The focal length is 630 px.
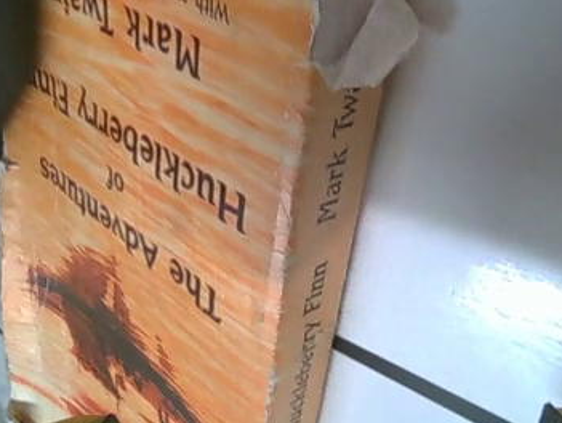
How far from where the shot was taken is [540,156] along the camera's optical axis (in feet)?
0.298

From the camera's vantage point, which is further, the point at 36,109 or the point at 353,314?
the point at 36,109

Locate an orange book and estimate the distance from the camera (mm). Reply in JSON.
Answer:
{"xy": [156, 191], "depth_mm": 135}

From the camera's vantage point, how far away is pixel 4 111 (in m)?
0.169

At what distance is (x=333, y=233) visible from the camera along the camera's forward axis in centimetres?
11.7

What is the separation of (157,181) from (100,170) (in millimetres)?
25

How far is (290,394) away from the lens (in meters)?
0.132

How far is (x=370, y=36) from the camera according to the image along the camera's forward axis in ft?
0.314

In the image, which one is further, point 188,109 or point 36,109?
point 36,109

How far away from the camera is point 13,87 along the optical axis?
164mm

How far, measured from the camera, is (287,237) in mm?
109

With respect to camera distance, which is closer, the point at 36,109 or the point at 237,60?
the point at 237,60

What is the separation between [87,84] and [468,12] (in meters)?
0.088

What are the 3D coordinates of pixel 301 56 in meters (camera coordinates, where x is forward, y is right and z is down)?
(0.095, 0.003, -0.023)

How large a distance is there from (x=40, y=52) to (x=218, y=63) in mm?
69

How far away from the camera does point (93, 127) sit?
14.8 centimetres

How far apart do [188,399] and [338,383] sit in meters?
0.037

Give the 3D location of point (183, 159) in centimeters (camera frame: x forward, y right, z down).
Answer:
(12.5, -1.9, -1.0)
